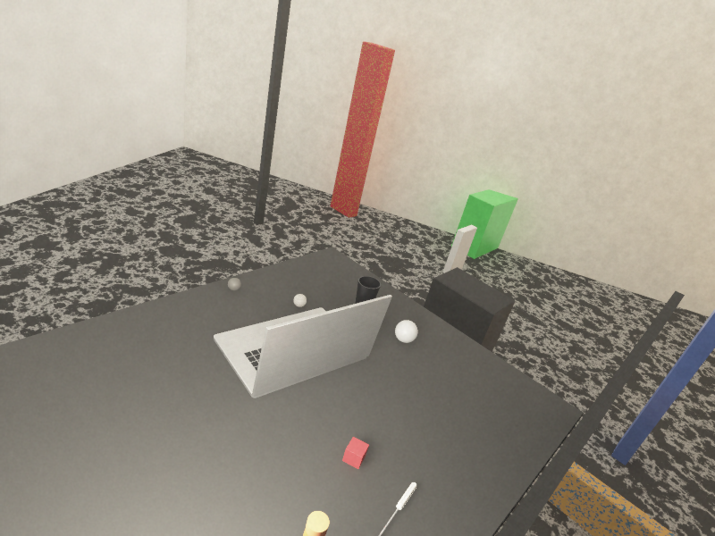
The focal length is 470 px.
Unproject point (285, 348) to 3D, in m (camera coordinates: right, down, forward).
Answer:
(-0.160, 0.180, 1.052)

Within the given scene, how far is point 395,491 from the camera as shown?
969 millimetres

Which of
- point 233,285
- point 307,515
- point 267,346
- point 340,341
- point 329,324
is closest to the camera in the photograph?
point 307,515

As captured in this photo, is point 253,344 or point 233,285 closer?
point 253,344

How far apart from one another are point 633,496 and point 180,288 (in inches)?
96.08

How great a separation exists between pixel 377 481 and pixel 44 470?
2.054 feet

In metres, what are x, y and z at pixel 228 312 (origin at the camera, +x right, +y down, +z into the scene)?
(-0.369, 0.127, 1.352)

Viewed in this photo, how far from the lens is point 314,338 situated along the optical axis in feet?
3.59

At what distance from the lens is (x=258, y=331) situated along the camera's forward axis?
128.8 cm

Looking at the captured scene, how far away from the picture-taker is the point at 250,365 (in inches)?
46.14

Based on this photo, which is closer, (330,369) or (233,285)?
(330,369)

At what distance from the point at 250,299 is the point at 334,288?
28.9 cm

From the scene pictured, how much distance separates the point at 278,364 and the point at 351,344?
217 millimetres

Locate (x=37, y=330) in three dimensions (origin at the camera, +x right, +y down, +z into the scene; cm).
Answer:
(-145.7, 28.7, 215.4)

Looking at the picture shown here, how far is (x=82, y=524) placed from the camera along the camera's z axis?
79.1 cm

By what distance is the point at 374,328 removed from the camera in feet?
4.03

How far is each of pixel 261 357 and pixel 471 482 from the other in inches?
20.90

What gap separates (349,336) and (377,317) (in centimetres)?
8.7

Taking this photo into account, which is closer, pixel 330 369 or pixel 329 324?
pixel 329 324

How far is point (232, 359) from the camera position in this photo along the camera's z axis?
1.18 metres

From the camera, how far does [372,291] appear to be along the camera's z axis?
1424 mm

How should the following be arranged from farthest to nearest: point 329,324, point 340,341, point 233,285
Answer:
point 233,285
point 340,341
point 329,324

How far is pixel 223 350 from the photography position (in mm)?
1198
